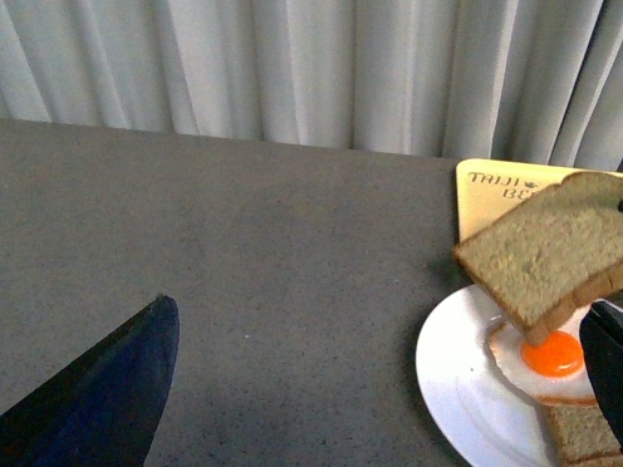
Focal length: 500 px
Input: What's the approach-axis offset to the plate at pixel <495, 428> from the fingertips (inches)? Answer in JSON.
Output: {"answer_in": 5.6}
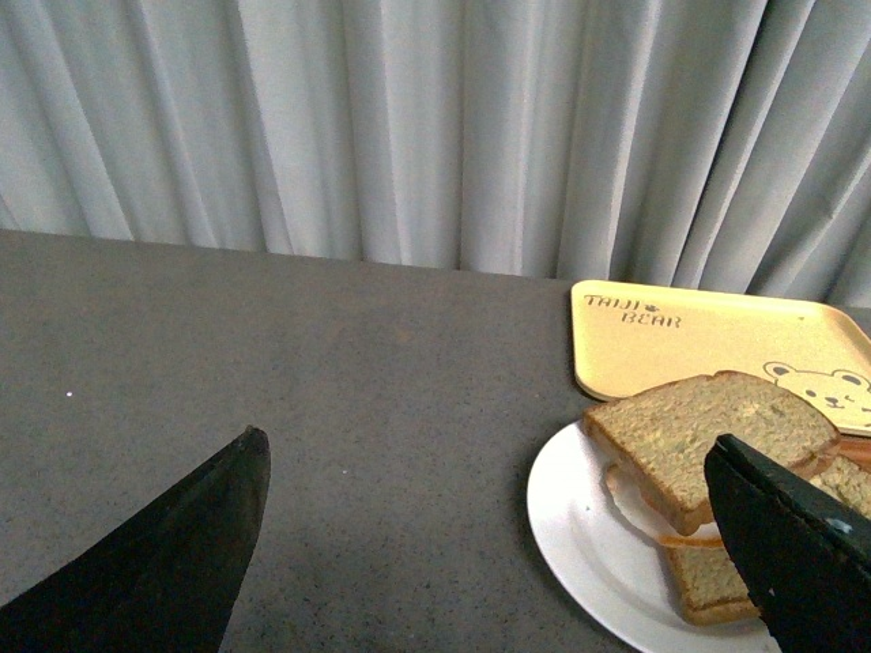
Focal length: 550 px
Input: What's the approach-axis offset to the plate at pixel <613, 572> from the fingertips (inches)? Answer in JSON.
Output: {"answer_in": 5.6}
